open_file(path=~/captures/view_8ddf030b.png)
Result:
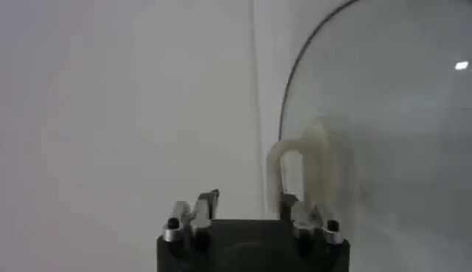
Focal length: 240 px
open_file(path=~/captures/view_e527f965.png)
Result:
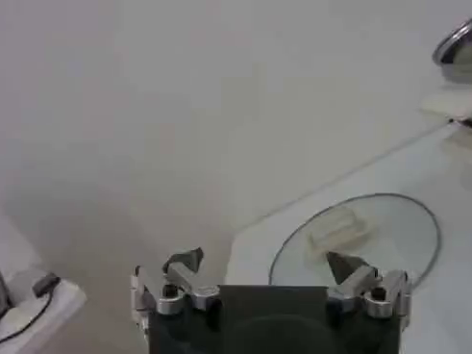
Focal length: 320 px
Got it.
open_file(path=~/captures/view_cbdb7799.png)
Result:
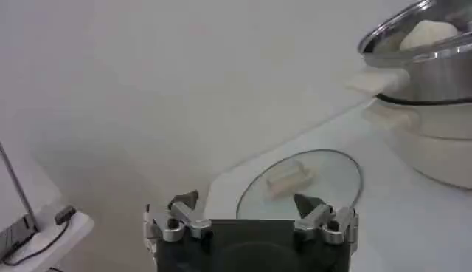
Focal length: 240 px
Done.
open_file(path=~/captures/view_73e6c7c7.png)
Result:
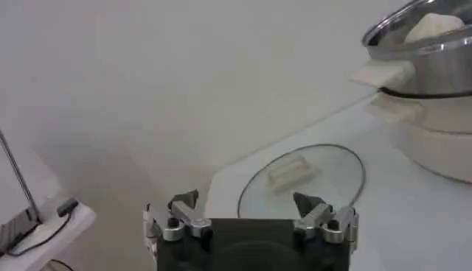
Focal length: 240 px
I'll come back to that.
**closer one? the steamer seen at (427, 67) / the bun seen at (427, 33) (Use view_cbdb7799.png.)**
The steamer

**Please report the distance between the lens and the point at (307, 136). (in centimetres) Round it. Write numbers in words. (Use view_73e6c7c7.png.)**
Sixty-nine centimetres

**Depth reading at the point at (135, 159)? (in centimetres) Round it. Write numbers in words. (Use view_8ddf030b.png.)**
Forty-one centimetres

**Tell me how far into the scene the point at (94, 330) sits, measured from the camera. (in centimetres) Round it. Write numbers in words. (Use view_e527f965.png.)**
One hundred six centimetres

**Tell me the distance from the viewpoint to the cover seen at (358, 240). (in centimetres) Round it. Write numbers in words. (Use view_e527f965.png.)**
Fifty centimetres

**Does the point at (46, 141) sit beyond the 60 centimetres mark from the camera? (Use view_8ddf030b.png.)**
No

